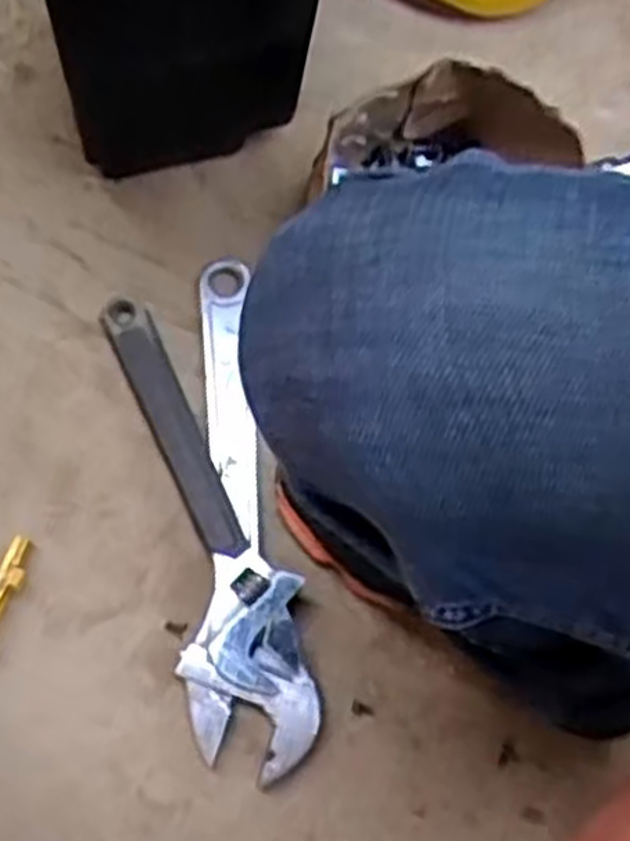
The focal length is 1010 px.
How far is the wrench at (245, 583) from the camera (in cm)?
68.4
